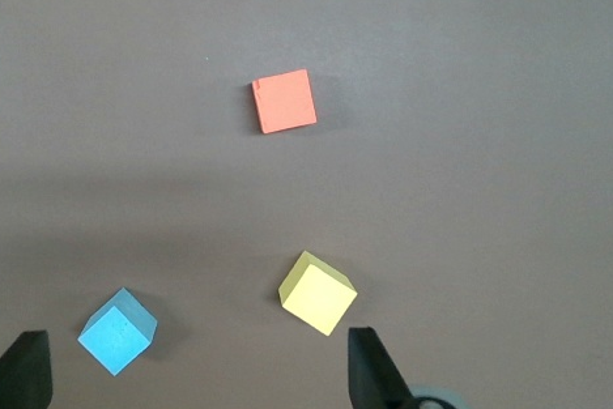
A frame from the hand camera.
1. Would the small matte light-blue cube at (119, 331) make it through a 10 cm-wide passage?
yes
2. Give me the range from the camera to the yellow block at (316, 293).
56.4 cm
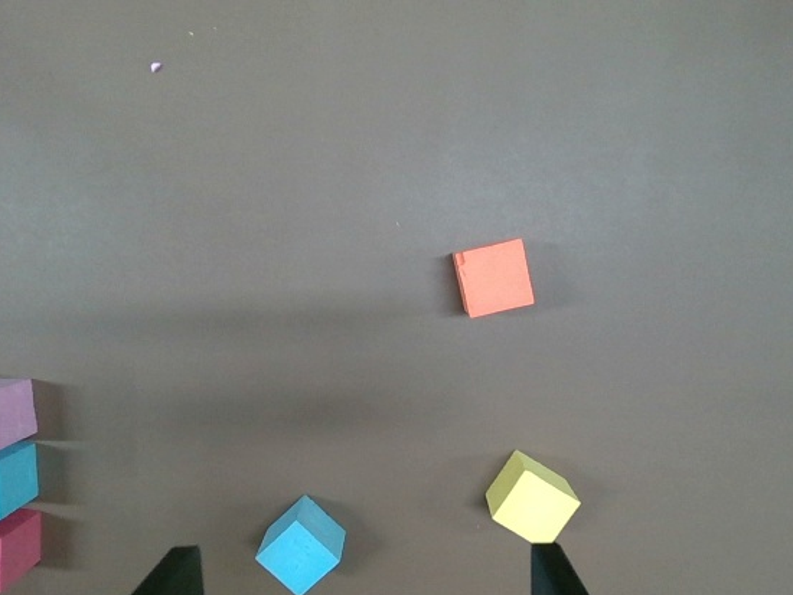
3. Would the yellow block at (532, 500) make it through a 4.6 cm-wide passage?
no
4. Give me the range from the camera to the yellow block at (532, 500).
52.9 cm
